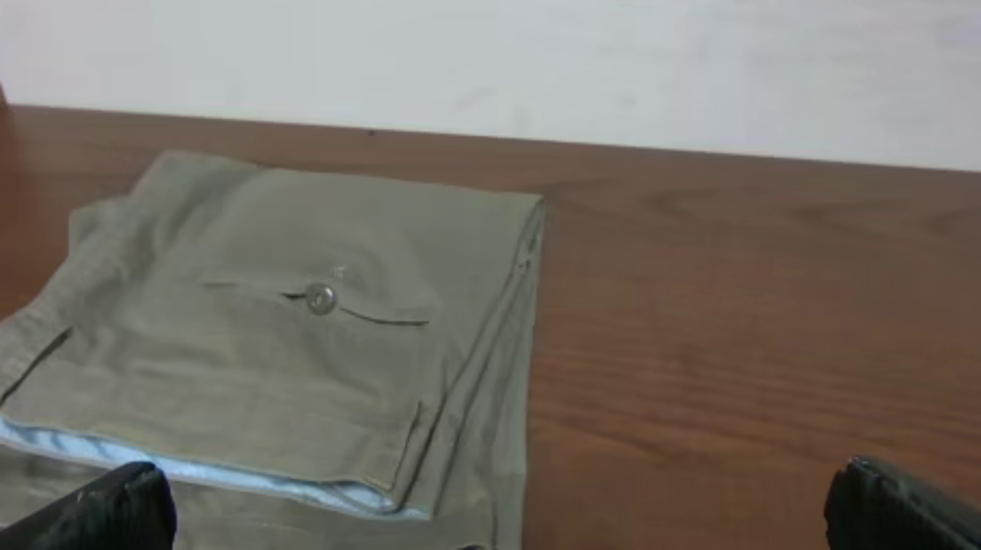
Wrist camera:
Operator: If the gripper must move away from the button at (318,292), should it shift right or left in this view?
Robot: right
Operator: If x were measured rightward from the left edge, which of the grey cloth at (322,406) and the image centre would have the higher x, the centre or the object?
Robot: the centre
